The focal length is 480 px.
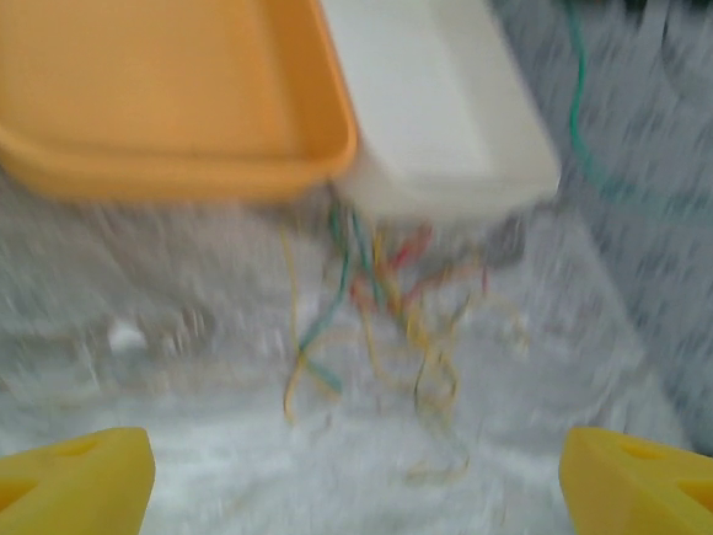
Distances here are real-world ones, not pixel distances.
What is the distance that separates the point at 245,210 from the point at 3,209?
0.16 m

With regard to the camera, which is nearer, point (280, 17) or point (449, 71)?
point (280, 17)

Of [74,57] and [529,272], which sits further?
[529,272]

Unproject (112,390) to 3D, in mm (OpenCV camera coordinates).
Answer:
(-146, 74, 284)

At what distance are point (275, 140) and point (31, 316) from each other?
232mm

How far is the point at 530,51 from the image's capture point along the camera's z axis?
75.3 cm

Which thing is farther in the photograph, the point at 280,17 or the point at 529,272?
the point at 529,272

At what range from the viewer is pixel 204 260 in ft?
1.14

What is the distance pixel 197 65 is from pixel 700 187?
1.954 feet

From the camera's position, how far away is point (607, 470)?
78mm

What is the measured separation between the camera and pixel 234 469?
30.3 centimetres

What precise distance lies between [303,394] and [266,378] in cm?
3.0

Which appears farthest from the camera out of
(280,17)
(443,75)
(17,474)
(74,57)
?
(443,75)

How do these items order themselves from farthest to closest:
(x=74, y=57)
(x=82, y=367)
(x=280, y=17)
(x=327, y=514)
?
1. (x=280, y=17)
2. (x=74, y=57)
3. (x=327, y=514)
4. (x=82, y=367)

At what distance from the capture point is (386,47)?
56.1 centimetres

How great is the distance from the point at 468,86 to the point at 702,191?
31.5cm

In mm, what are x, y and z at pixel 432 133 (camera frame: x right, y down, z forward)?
(84, -150, 543)

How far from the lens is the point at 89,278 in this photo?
0.990ft

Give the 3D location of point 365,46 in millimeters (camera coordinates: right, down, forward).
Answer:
(10, -247, 539)

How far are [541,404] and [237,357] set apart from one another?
0.31 m

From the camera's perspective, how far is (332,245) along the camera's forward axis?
0.41 meters

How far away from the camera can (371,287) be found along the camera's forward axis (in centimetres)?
41.9

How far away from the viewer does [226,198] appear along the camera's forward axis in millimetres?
349
